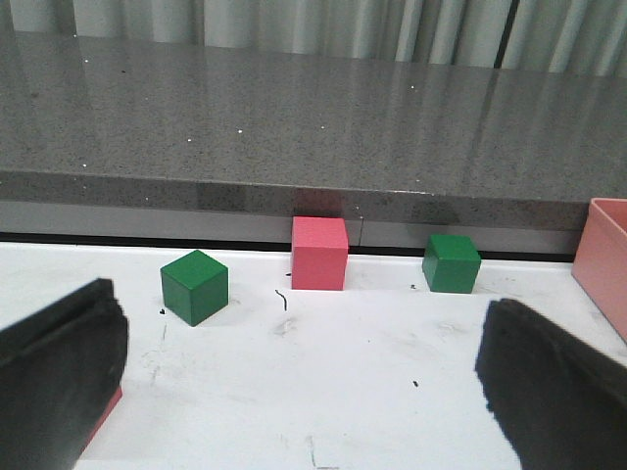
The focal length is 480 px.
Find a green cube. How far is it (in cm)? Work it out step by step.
Pixel: (194, 281)
Edge pixels: (165, 304), (227, 269)
Size in the image = √((227 − 165)² + (304 − 269)²) = 71 px
Actual size ≈ 7.4 cm
Distance = focal length × actual size ÷ size in the image = 480 × 7.4 ÷ 71 = 50.0 cm
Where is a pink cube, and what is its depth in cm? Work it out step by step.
Pixel: (318, 237)
Edge pixels: (320, 217), (320, 289)
Size in the image = 289 − 217 = 72 px
Actual size ≈ 8.1 cm
Distance = focal length × actual size ÷ size in the image = 480 × 8.1 ÷ 72 = 54.0 cm
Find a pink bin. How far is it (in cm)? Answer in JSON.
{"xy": [600, 268], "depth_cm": 54.2}
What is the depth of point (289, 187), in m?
0.551
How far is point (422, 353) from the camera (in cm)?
47.3
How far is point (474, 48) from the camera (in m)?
1.128
